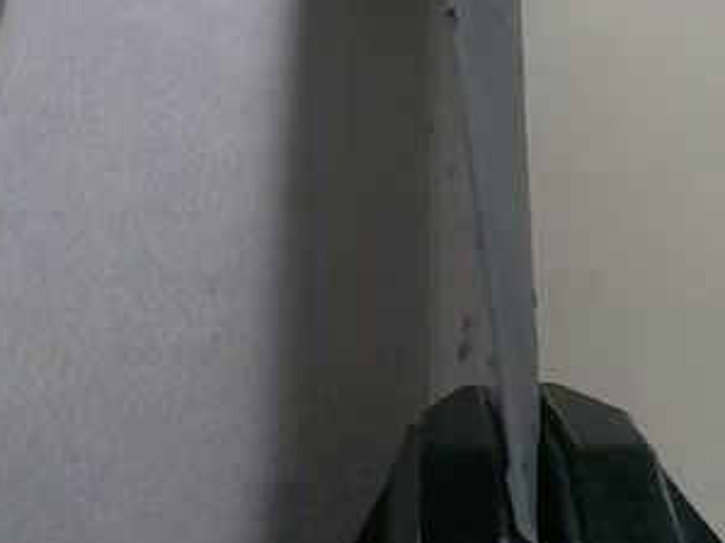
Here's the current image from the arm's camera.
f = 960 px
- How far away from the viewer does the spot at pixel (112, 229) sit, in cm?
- That's 11.0 centimetres.
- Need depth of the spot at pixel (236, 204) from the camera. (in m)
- It's about 0.116 metres away.
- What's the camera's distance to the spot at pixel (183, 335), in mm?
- 105 millimetres, roughly.
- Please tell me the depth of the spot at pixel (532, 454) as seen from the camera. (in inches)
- 3.1 inches.
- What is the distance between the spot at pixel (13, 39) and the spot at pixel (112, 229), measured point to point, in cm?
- About 3.3 centimetres, straight-line.
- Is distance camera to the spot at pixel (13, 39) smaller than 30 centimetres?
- yes
